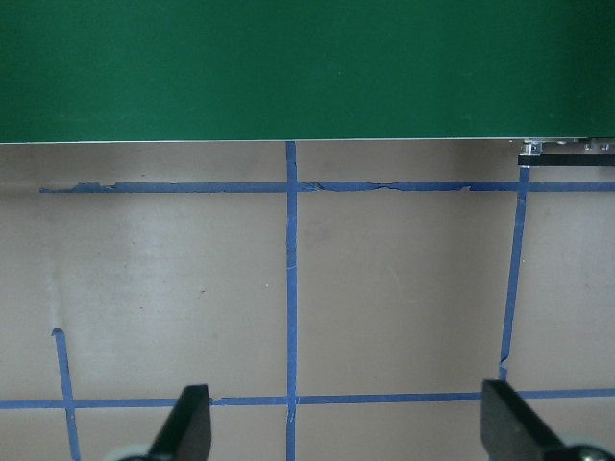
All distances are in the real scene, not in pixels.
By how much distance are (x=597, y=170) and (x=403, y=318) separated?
253 millimetres

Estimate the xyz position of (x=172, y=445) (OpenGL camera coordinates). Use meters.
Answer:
(-0.034, -0.053, -0.110)

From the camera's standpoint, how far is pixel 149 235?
0.46 m

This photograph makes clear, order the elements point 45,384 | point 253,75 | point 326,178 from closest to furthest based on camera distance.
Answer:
1. point 253,75
2. point 326,178
3. point 45,384

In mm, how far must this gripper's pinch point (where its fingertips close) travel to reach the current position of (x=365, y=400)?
375

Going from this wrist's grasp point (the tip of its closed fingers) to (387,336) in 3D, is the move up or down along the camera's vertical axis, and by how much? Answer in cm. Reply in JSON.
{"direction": "down", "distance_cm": 5.9}

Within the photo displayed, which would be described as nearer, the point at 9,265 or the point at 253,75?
the point at 253,75

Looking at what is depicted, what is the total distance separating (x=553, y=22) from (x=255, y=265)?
34.4 cm

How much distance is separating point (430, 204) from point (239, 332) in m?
0.24

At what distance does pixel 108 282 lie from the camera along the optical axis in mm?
465

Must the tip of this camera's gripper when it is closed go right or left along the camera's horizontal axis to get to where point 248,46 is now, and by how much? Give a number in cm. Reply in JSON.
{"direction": "left", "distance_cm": 6.0}

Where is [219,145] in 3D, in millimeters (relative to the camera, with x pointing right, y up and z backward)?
(-89, 84, -441)

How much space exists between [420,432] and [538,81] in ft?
1.29

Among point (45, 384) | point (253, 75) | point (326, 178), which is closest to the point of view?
point (253, 75)

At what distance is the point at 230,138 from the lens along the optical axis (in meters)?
0.37

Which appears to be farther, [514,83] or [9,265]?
[9,265]

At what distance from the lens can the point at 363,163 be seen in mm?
450

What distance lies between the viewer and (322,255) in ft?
1.54

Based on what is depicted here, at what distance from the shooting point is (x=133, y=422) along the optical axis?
0.50 meters

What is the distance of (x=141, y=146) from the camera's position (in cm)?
43.8

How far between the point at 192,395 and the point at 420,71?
315 mm

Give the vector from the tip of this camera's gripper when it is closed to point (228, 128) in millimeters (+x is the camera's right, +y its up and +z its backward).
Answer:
(-78, 141, -206)

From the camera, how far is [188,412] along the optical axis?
0.410ft

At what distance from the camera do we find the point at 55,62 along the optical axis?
352 millimetres

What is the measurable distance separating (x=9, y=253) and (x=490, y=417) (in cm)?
48.2

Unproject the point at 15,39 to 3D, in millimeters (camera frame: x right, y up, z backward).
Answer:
(-231, 150, -348)

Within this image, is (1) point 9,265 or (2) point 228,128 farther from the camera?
(1) point 9,265
